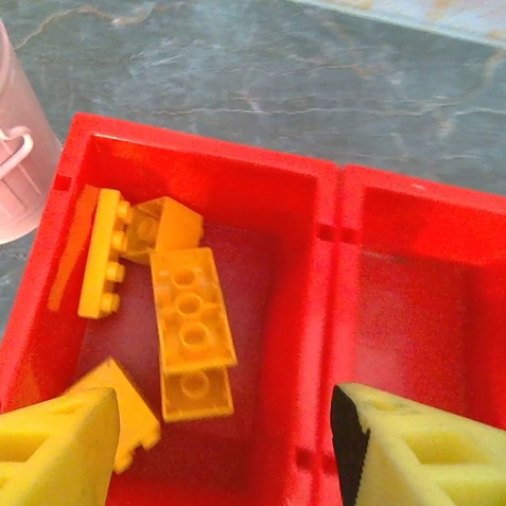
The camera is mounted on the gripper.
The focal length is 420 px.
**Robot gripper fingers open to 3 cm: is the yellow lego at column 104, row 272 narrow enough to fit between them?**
yep

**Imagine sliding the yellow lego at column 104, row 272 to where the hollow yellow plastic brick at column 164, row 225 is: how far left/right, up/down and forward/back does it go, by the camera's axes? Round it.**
3 cm right, 2 cm up, 1 cm forward

